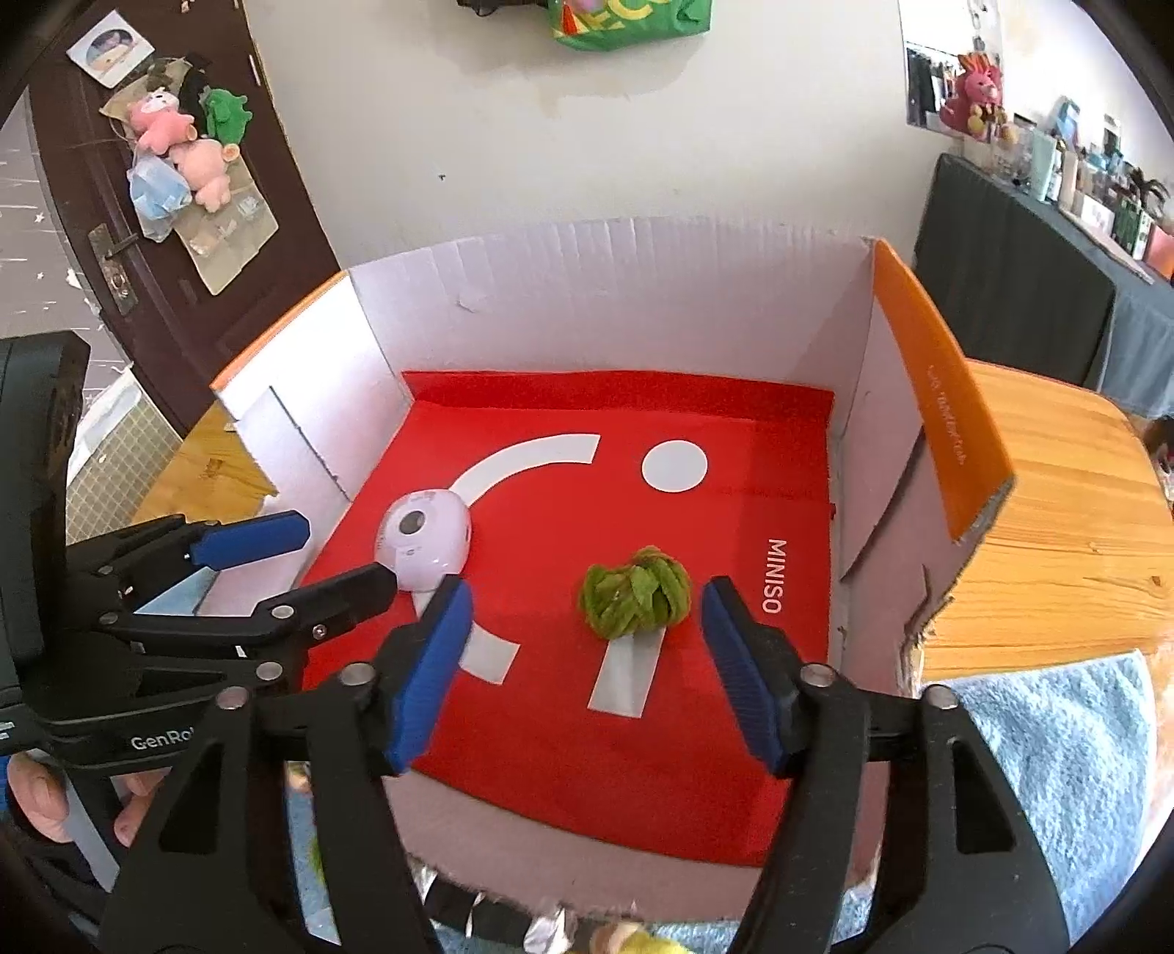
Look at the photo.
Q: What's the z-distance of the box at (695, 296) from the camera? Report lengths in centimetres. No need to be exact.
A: roughly 19 centimetres
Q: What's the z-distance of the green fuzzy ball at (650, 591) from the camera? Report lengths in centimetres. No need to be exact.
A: roughly 15 centimetres
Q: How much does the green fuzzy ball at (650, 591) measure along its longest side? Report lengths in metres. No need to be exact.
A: roughly 0.04 metres
